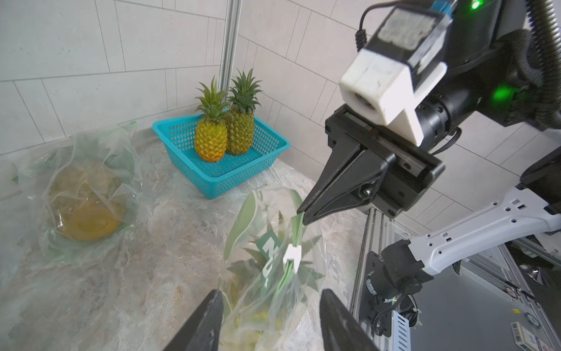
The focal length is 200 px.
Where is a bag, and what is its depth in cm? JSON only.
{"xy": [82, 184], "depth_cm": 31.8}
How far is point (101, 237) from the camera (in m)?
0.358
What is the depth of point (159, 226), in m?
0.439
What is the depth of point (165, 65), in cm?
55.4
